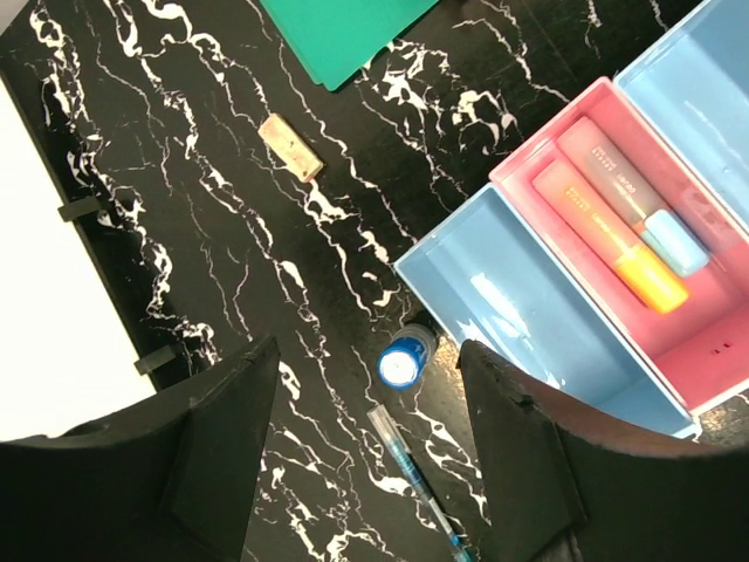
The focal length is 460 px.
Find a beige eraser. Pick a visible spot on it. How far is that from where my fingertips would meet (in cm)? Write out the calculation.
Where the fingertips would meet: pixel (370, 344), depth ≈ 14.9 cm
Beige eraser: pixel (274, 131), depth ≈ 34.5 cm
Forward = object depth - fingertip depth = 34.5 - 14.9 = 19.6 cm
Right of the fingertips ≈ -7.5 cm
Down from the fingertips ≈ -13.6 cm
Straight-line distance = √(forward² + right² + down²) = √(19.6² + (-7.5)² + (-13.6)²) = 25.0 cm
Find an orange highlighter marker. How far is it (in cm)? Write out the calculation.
Location: (559, 184)
Opposite edges: (545, 168), (676, 307)
Size in pixels = √((676 - 545)² + (307 - 168)²) = 191 px
Actual size ≈ 11.7 cm
Distance from the camera = focal length × actual size / size in pixels = 460 × 11.7 / 191 = 28.2 cm
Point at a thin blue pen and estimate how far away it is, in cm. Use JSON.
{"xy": [386, 427], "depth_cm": 35.5}
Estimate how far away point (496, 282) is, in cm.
32.2
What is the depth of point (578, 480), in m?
0.066
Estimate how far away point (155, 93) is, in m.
0.382
